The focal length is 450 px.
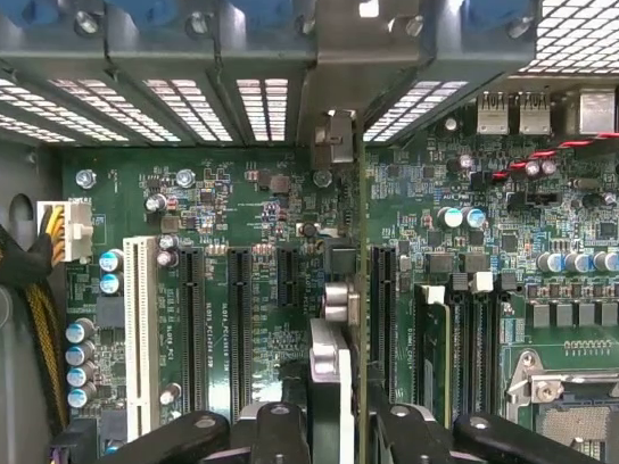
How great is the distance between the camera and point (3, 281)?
0.13 metres

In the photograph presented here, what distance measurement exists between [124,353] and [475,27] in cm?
17.9

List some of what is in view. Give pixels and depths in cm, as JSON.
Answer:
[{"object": "gpu", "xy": [333, 390], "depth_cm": 11.9}]

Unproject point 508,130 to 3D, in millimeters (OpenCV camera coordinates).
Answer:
(81, -42, 183)

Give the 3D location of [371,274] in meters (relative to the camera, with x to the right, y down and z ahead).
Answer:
(0.027, 0.018, 0.193)

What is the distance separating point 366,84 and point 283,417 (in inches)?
3.04

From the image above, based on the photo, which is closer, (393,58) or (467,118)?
(393,58)

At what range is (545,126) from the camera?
183 millimetres

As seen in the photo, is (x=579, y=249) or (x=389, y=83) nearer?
(x=389, y=83)

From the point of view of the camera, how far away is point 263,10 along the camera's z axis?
78mm

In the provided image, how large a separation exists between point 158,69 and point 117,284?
0.12 m

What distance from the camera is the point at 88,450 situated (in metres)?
0.18

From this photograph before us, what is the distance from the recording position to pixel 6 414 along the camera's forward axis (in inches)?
6.28

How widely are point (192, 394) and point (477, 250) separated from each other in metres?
0.14

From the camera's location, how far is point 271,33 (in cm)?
8.4

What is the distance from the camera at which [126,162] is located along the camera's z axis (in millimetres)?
189

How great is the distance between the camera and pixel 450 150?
19.6 centimetres

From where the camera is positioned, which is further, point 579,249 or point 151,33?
point 579,249
